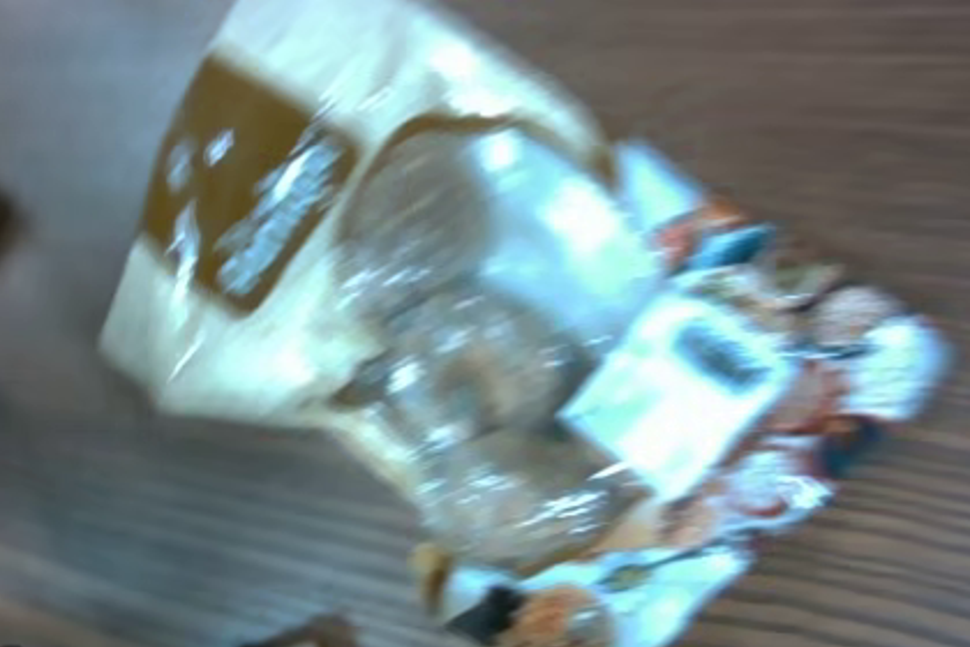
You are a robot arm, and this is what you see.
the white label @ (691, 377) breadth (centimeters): 5
